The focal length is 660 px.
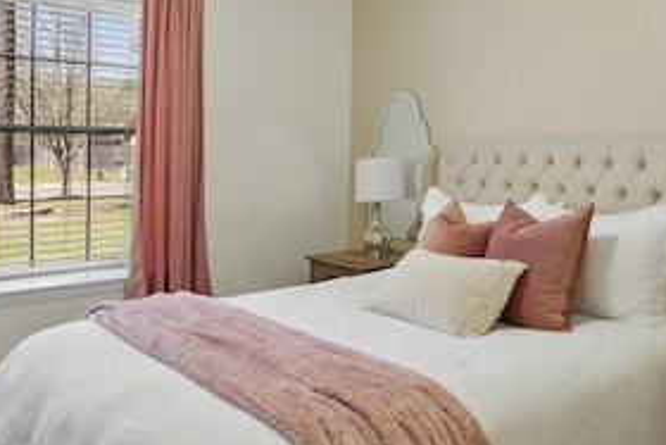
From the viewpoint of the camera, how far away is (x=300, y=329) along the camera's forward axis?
2.41 m

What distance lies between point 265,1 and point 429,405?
3.12 m

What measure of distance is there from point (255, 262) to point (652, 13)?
275 centimetres

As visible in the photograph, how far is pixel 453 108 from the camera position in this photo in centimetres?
385

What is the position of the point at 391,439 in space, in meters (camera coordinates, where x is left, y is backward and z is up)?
(-0.15, -1.57, -0.48)

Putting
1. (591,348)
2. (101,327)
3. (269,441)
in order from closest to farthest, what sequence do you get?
(269,441)
(591,348)
(101,327)

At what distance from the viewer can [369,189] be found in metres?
3.92

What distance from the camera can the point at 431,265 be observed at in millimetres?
2565

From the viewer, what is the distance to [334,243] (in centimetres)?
466

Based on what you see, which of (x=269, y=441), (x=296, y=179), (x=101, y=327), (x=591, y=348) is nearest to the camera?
(x=269, y=441)

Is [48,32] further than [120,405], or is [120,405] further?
[48,32]

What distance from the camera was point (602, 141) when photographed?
292 centimetres

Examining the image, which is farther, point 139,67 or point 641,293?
point 139,67

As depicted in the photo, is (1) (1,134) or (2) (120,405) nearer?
(2) (120,405)

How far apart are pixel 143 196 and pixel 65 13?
1.08 metres

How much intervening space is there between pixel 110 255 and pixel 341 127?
1.61 metres

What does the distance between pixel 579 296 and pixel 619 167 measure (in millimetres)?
726

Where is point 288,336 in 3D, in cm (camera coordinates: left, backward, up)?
(12, -223, -35)

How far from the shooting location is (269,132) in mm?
4273

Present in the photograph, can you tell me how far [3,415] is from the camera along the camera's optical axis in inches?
89.2

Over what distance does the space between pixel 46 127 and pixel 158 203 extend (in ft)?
2.32

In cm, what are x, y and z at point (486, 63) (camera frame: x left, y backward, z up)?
(-88, -360, 91)

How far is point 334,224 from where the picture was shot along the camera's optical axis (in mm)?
4662
